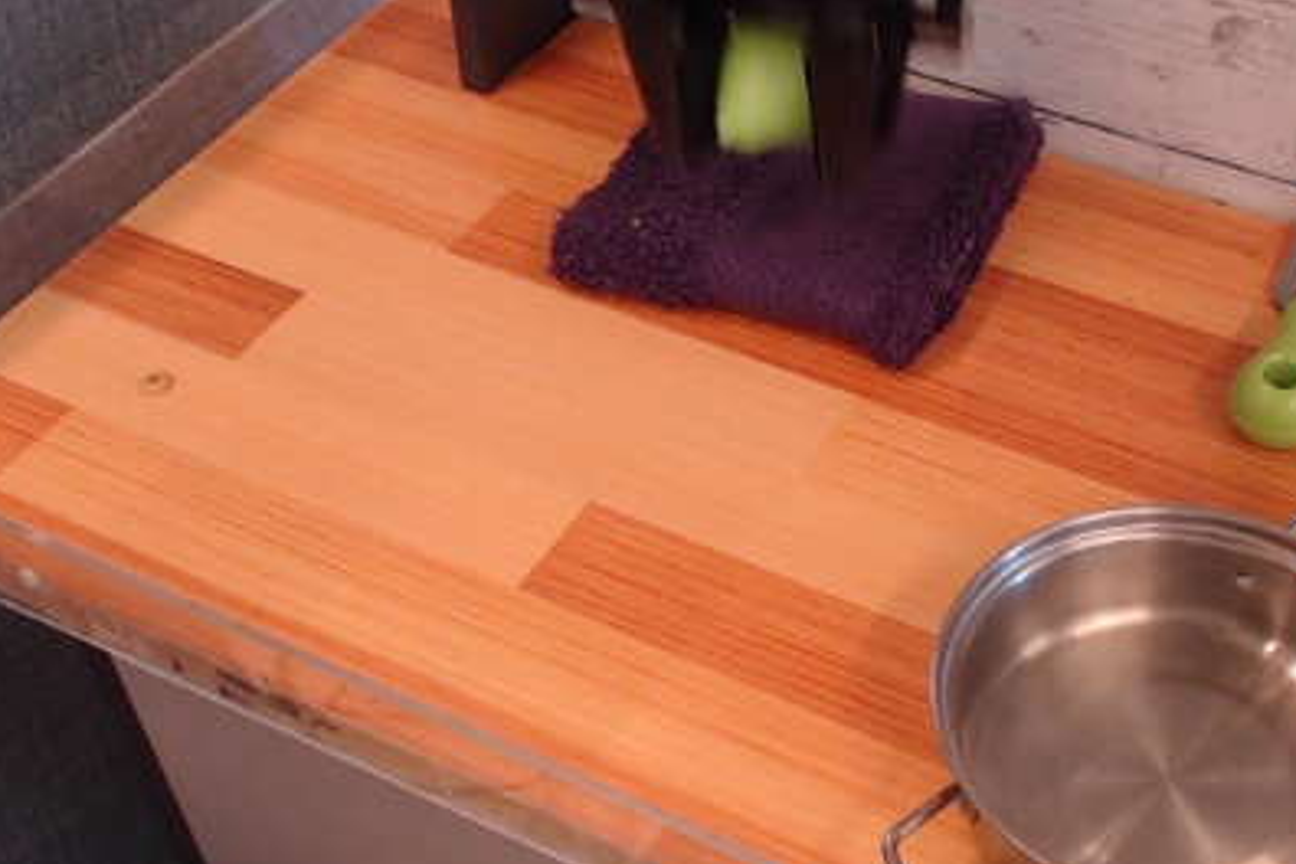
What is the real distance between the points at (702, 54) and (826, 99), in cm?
4.4
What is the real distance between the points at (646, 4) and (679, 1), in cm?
0.8
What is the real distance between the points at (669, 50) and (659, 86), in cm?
1.2
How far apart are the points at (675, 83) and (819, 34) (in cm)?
4.6
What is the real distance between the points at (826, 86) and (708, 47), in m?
0.05
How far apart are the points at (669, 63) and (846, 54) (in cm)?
4.8
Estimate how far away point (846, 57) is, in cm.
45.5
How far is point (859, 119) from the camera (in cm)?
46.5
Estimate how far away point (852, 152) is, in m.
0.47
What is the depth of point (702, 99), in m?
0.50
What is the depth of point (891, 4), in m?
0.45
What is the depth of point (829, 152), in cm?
47.6
